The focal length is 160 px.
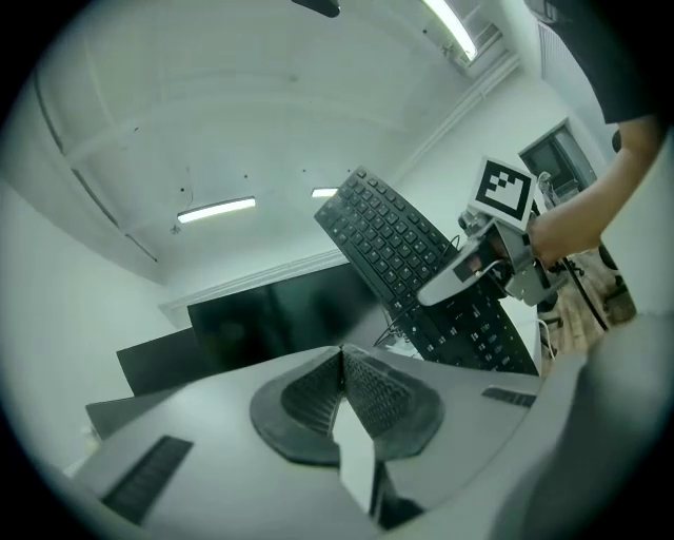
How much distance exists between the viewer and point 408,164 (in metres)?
2.846

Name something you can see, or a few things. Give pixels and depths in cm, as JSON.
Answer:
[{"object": "keyboard", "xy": [405, 253], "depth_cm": 20.6}]

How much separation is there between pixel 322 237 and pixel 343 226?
3.900 metres

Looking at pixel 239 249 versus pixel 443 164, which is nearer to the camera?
pixel 443 164

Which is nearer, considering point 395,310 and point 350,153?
point 395,310

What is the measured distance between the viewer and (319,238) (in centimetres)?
403.3

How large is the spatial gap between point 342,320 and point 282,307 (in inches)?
8.20

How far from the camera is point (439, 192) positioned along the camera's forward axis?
271.3 centimetres

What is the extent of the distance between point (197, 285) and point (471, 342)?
399.4cm

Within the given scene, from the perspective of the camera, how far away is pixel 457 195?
2.460 m

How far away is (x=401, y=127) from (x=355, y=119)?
3.400 feet

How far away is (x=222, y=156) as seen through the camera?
1766 millimetres

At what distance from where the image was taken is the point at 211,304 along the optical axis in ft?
1.016

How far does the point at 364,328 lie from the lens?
563mm

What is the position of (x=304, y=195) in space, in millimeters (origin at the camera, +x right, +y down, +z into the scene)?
(-773, -1626, 3398)

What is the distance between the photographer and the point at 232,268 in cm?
303.3

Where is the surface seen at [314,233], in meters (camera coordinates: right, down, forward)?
(-0.631, -0.862, 4.020)
